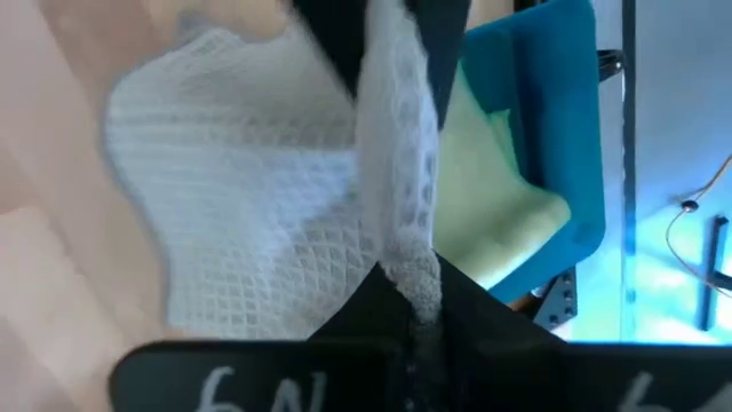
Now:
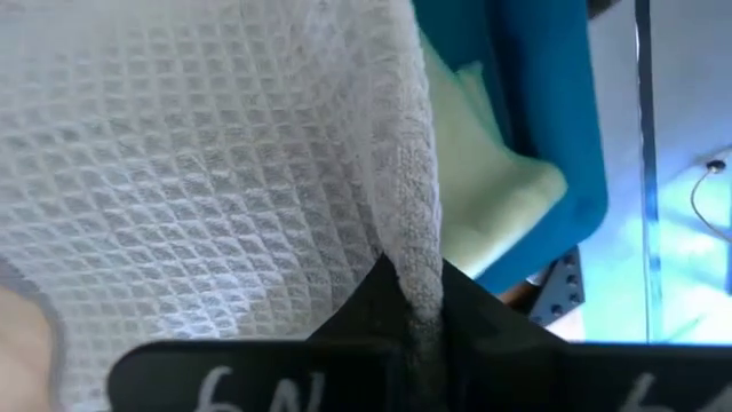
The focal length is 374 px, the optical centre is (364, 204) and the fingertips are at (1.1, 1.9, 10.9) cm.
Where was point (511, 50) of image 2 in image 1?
[534, 102]
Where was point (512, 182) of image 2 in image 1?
[527, 207]
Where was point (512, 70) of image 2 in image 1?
[533, 117]
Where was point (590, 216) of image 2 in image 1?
[590, 240]
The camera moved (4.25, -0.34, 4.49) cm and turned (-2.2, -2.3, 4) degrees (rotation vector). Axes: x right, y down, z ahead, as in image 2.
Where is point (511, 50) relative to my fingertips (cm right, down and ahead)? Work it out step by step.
Same point in image 1: (534, 102)
Lens distortion: small
With the camera's turn undone = (534, 102) rotated by (2.2, 2.3, -4) degrees = (546, 72)
Parallax in x = 546 - 511 = 35 px
Pixels from centre = 546 - 364 = 182 px
Depth = (focal length · move right - pixels from centre · move ahead) / parallax = (374 · 4.25 - 182 · 4.49) / 35 = (1589.5 - 817.18) / 35 = 772.32 / 35 = 22.1 cm
Right of the camera ≈ 8.8 cm
Down from the camera ≈ -9.2 cm
From the fingertips = (right, down, depth) - fingertips = (8.8, -9.2, 22.1) - (1.1, 1.9, 10.9) = (7.7, -11.1, 11.2) cm
If I closed now, would that point be between the fingertips? no
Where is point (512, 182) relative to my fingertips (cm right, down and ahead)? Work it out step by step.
Same point in image 1: (527, 207)
Lens distortion: small
With the camera's turn undone = (527, 207) rotated by (2.2, 2.3, -4) degrees = (545, 180)
Parallax in x = 545 - 512 = 33 px
Pixels from centre = 545 - 364 = 181 px
Depth = (focal length · move right - pixels from centre · move ahead) / parallax = (374 · 4.25 - 181 · 4.49) / 33 = (1589.5 - 812.69) / 33 = 776.81 / 33 = 23.5 cm
Right of the camera = (x - centre x) · depth / focal length = (512 - 364) · 23.5 / 374 = 9.3 cm
Down from the camera = (y - centre y) · depth / focal length = (182 - 204) · 23.5 / 374 = -1.4 cm
From the fingertips = (right, down, depth) - fingertips = (9.3, -1.4, 23.5) - (1.1, 1.9, 10.9) = (8.2, -3.3, 12.6) cm
If I closed now, would that point be between the fingertips? no
